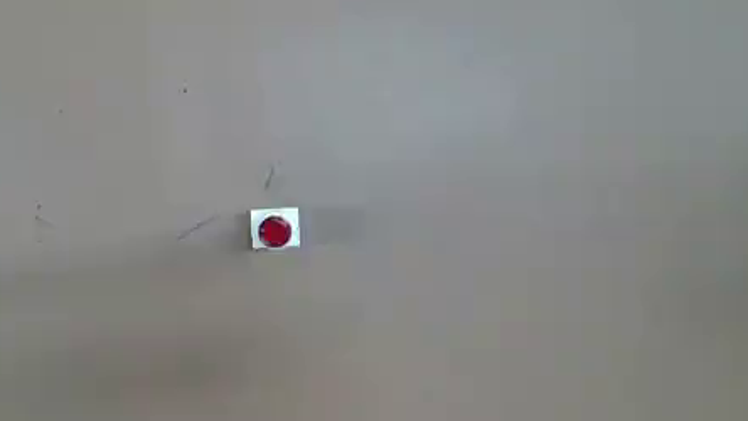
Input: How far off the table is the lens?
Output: Roughly 54.4cm
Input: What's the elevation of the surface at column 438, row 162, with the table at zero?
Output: Roughly 0.0cm
